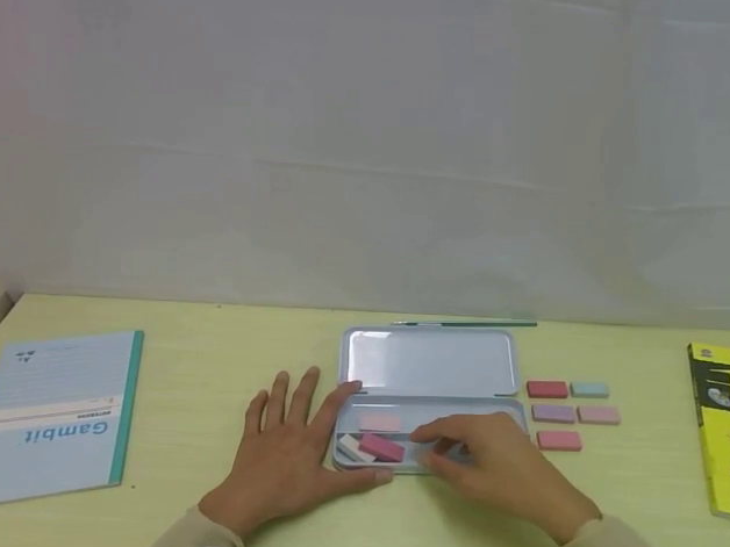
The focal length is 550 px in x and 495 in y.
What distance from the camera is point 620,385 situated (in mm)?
615

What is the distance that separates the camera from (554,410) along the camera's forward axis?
1.929 feet

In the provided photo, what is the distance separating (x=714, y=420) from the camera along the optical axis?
57.0 cm

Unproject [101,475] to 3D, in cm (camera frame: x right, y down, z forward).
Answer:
(-24.5, 21.0, 53.1)

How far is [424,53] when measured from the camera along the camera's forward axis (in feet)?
1.622

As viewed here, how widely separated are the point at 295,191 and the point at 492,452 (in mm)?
356

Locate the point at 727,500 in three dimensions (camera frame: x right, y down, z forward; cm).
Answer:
(34.6, 24.1, 50.2)

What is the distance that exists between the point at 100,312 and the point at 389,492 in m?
0.435

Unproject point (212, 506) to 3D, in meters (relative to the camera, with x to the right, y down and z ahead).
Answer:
(-0.125, 0.213, 0.462)

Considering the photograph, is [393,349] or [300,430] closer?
[300,430]

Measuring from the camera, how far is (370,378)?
0.610 metres

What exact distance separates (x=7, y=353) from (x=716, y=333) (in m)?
0.844

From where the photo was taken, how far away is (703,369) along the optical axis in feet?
2.055

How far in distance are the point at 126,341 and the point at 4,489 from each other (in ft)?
0.637

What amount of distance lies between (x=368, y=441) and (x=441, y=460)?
9.4 cm

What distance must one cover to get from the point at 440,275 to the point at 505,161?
0.572 feet

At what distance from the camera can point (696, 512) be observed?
501mm

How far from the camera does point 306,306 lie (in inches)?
27.98

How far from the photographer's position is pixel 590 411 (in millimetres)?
587
